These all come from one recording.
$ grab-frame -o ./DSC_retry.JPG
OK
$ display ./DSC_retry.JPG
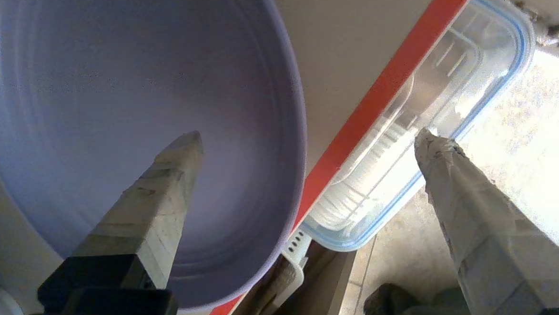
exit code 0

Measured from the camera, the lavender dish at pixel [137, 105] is 16.3 cm away.
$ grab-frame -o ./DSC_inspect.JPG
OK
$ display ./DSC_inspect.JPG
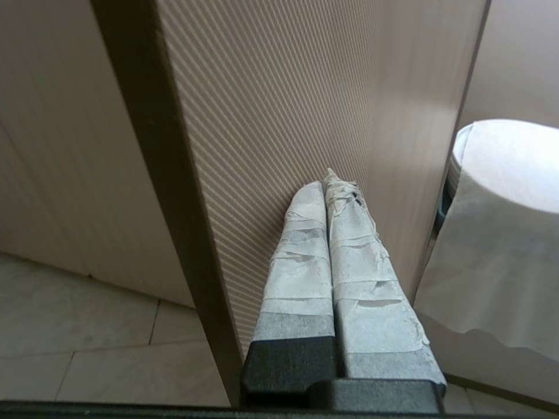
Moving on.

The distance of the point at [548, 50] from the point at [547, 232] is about 36.7 cm.
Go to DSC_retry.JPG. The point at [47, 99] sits 17.7 cm from the camera.
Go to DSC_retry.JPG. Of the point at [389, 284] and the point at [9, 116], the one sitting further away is the point at [389, 284].
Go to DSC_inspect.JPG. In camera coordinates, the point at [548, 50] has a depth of 64.3 cm.
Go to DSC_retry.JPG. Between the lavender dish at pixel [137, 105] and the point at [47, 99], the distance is 6.1 cm.
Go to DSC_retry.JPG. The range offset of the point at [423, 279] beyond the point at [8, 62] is 47.8 cm.
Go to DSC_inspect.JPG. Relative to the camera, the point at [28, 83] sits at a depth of 64.8 cm.
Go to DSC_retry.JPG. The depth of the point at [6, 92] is 16.8 cm.
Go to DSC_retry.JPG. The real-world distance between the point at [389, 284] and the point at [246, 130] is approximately 67.1 cm.
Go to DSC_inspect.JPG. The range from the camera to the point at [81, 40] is 55.2 cm.
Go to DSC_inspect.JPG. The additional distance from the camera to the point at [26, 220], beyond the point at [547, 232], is 48.7 cm.
